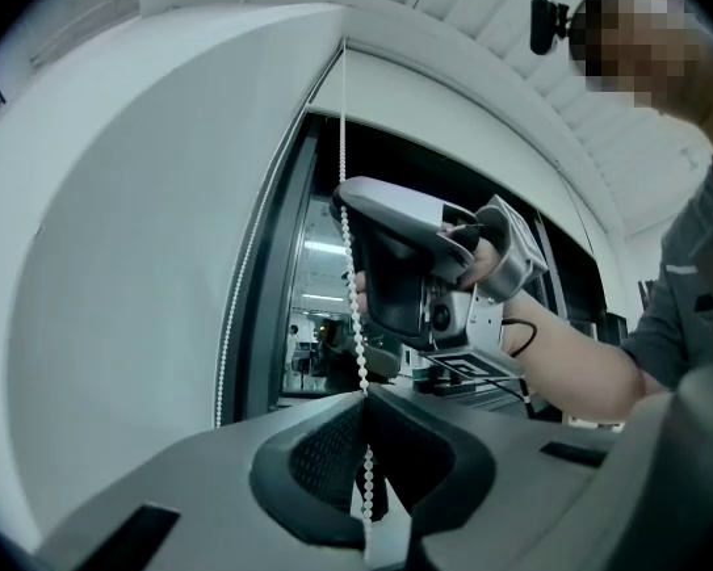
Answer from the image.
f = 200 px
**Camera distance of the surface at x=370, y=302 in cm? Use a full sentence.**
The image puts the surface at x=370, y=302 at a depth of 15.7 cm.

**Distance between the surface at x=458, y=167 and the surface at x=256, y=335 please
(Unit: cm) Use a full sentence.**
The real-world distance between the surface at x=458, y=167 and the surface at x=256, y=335 is approximately 74.4 cm.

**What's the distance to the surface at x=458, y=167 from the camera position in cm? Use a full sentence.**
The estimated depth of the surface at x=458, y=167 from the camera is 56.6 cm.

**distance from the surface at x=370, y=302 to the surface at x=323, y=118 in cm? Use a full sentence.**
A string stretched from the surface at x=370, y=302 to the surface at x=323, y=118 would measure 57.9 cm.

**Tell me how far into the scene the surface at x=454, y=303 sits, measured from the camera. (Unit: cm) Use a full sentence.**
The surface at x=454, y=303 appears at a camera distance of 12.2 cm.

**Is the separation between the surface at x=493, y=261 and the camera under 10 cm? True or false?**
false

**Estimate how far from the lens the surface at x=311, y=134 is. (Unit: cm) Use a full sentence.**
The surface at x=311, y=134 appears at a camera distance of 43.3 cm.

